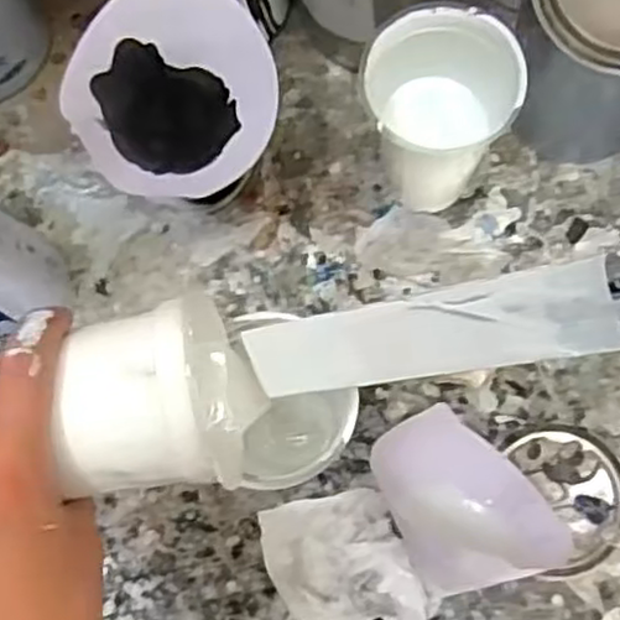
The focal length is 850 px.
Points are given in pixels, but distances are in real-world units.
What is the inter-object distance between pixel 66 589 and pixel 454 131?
34.1 centimetres

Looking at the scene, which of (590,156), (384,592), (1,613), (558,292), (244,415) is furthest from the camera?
(590,156)

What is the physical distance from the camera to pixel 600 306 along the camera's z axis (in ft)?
0.840

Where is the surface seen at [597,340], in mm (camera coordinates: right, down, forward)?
(90, 10, 261)

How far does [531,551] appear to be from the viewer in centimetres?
49.3

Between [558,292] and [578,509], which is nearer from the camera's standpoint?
[558,292]

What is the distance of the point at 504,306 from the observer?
0.276 m

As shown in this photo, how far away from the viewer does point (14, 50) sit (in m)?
0.597

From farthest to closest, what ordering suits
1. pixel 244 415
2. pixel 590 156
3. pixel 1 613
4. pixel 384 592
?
pixel 590 156
pixel 384 592
pixel 244 415
pixel 1 613

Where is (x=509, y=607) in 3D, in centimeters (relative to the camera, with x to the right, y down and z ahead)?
(12.4, 18.5, 51.5)

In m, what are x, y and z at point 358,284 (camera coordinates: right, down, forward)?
(0.032, -0.017, 0.560)

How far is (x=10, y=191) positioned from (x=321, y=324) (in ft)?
1.176

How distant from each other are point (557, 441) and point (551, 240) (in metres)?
0.134

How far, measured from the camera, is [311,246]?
0.570 metres

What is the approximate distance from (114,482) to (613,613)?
34.0cm

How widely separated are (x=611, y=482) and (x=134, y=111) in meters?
0.369

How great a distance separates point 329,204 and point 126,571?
27.2 cm

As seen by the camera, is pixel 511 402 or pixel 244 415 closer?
pixel 244 415

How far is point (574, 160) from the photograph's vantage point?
568mm

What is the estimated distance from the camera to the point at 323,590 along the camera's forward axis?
514 millimetres

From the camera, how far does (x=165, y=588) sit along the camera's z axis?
1.744 feet

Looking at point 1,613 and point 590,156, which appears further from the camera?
point 590,156

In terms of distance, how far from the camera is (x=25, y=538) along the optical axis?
0.297m
